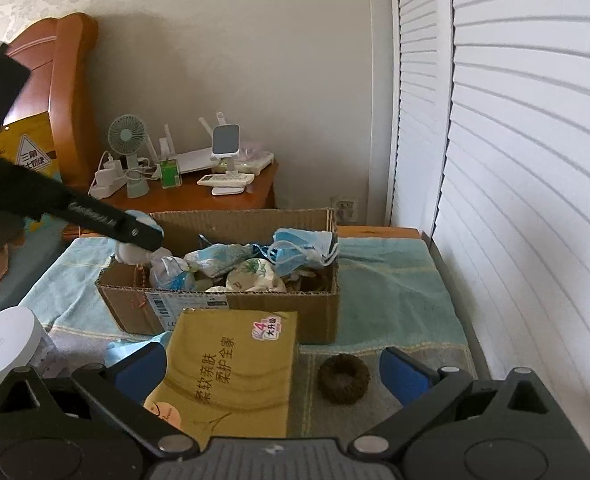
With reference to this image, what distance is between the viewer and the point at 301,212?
0.369 metres

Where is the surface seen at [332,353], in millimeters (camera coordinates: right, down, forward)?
(34, 99, 280)

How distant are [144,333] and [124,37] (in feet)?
3.045

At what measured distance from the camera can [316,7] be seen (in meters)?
0.742

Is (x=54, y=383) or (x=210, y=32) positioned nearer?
(x=54, y=383)

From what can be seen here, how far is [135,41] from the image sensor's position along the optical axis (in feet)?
2.584

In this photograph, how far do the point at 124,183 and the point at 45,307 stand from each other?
586 millimetres

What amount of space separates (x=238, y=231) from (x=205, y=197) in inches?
15.21

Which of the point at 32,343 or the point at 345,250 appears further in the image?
the point at 345,250

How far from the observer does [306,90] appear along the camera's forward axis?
86.6 cm

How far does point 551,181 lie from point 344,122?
2.549 feet

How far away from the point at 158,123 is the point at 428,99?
765mm

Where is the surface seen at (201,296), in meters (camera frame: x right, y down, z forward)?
(-0.077, 0.046, 0.266)

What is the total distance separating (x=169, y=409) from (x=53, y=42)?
109.1cm

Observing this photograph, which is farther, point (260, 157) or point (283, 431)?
point (260, 157)

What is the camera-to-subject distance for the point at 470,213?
13.17 inches

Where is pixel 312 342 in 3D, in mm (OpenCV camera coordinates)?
(16, 92, 291)

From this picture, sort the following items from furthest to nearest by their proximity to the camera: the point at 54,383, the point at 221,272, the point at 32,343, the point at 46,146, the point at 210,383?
1. the point at 46,146
2. the point at 221,272
3. the point at 32,343
4. the point at 210,383
5. the point at 54,383

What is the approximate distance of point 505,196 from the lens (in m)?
0.256

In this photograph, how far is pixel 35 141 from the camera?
662mm

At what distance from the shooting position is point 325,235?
1.011 ft

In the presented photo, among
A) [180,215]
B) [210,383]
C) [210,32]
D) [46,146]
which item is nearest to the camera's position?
[210,383]

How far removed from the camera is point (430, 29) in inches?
18.81
